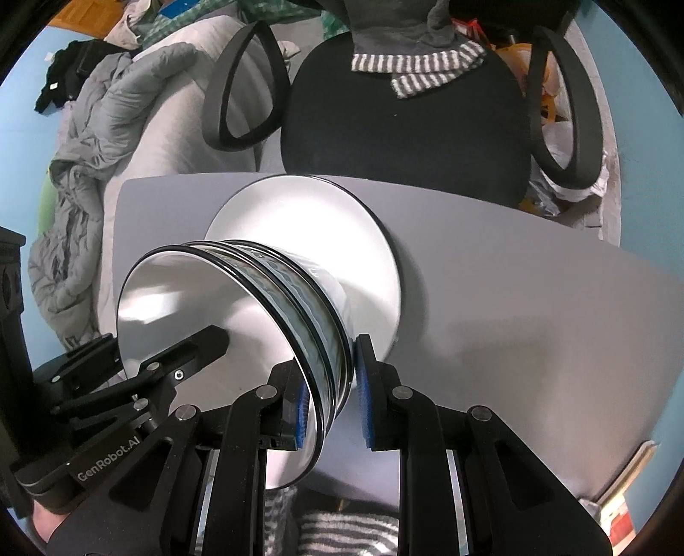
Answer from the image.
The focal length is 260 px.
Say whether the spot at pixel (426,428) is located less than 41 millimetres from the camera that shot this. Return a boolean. False
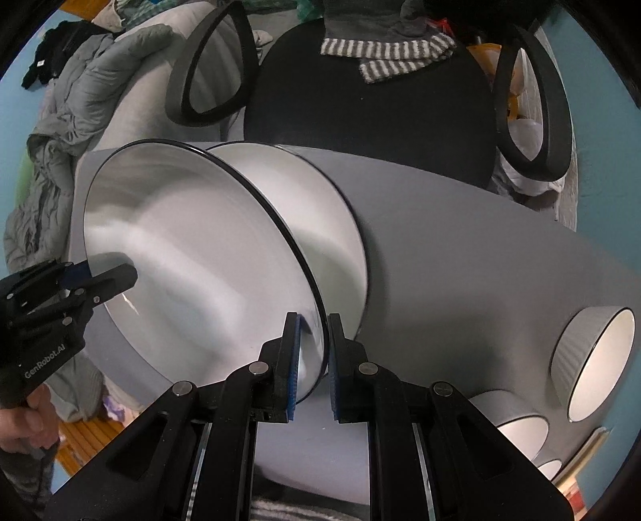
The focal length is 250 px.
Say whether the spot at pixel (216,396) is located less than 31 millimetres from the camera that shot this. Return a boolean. False
